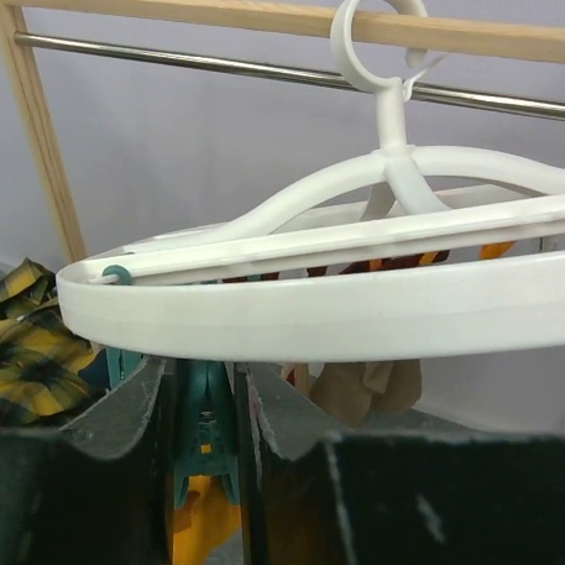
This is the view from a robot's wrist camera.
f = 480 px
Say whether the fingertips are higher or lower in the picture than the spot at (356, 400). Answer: The fingertips are higher in the picture.
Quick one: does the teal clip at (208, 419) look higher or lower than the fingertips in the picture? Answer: The teal clip at (208, 419) is lower in the picture.
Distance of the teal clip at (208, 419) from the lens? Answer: About 128mm from the camera.
